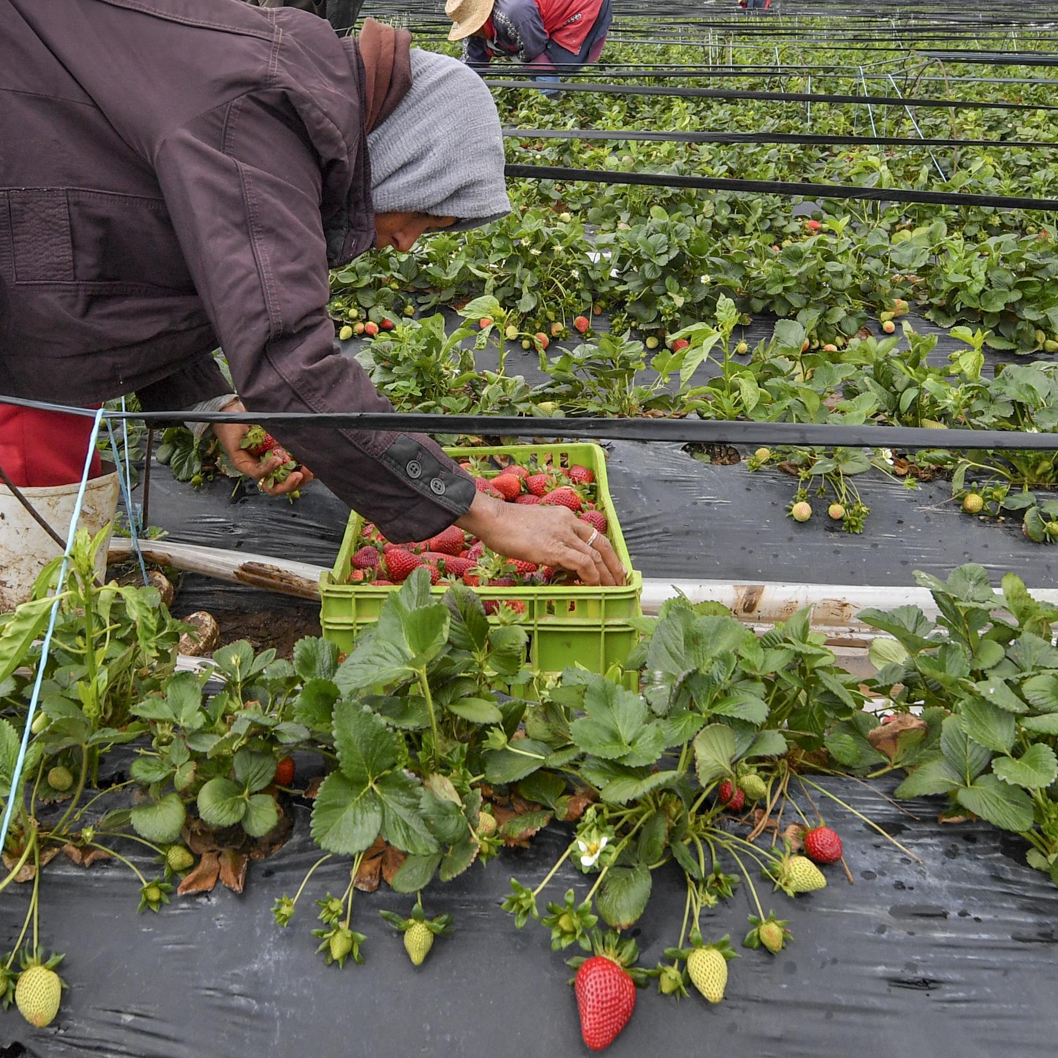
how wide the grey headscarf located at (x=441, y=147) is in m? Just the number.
0.18

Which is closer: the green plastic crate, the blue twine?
blue twine

